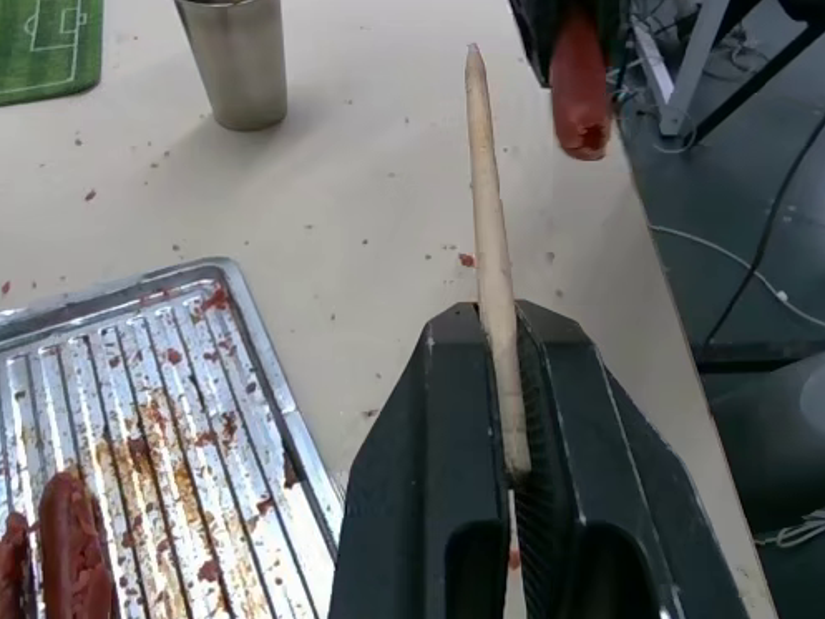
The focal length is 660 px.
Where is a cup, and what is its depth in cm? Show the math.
Location: (234, 37)
Edges: (194, 58), (281, 26)
Size in the image = √((281 − 194)² + (58 − 26)²) = 93 px
Physical size ≈ 5.3 cm
Depth = focal length × physical size ÷ size in the image = 660 × 5.3 ÷ 93 = 37.6 cm
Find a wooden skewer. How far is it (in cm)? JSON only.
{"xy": [492, 253], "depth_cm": 9.9}
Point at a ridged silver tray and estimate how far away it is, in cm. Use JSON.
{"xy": [145, 385], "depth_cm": 27.3}
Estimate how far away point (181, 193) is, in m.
0.36
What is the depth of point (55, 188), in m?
0.37
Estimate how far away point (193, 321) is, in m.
0.29
